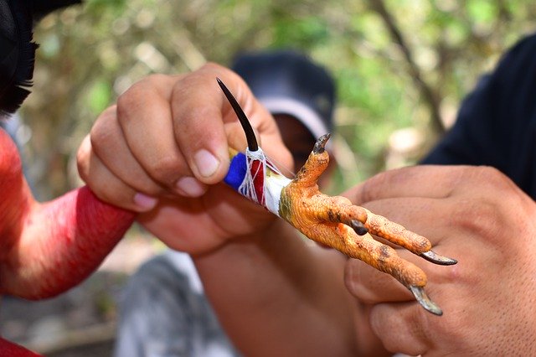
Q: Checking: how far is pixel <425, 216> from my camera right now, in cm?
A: 46.8 centimetres
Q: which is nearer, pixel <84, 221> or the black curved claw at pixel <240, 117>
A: the black curved claw at pixel <240, 117>
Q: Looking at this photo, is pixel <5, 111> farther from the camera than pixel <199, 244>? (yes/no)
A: no
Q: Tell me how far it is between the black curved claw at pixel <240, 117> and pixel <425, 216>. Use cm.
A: 10.0 centimetres
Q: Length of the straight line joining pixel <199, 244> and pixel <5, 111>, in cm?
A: 16.0 centimetres
